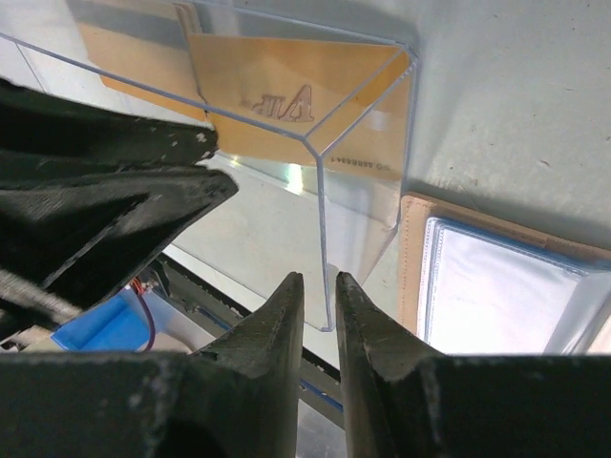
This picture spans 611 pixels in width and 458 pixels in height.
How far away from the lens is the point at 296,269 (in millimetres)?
281

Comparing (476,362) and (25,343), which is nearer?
(476,362)

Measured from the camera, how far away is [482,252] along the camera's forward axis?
157mm

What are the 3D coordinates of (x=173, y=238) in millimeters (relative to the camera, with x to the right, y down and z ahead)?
(-55, 4, 173)

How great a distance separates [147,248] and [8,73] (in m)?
0.302

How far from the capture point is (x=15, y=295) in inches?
5.72

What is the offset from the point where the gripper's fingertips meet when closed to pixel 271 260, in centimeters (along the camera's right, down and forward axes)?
(-2.9, 0.5, 14.5)

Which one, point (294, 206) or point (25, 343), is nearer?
point (25, 343)

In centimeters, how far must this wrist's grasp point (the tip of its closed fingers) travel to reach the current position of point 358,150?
5.8

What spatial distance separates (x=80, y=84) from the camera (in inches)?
11.39

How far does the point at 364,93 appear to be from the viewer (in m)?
0.151

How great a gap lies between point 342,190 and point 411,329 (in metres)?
0.092

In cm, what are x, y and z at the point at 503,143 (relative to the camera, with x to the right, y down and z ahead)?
(6.5, -2.8, 13.2)

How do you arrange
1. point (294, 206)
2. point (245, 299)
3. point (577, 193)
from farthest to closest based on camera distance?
1. point (245, 299)
2. point (294, 206)
3. point (577, 193)

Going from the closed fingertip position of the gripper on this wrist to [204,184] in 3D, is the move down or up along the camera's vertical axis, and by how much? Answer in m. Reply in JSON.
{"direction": "up", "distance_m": 0.035}

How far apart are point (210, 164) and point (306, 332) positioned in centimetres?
16.9

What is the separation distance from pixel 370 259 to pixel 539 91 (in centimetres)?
12.3

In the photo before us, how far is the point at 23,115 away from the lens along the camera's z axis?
15.1 cm

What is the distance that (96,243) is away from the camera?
0.158 metres

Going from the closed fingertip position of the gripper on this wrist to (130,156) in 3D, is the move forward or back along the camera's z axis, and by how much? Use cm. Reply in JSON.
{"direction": "forward", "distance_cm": 2.6}

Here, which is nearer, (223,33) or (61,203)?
(61,203)

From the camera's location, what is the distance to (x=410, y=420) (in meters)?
0.040

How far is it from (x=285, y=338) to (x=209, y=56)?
148 millimetres

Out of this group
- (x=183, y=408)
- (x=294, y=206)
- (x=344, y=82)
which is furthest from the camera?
(x=294, y=206)

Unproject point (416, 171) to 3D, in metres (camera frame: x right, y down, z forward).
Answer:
(0.044, -0.023, 0.162)

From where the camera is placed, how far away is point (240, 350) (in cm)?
7.7

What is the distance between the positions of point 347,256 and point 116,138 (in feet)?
0.423
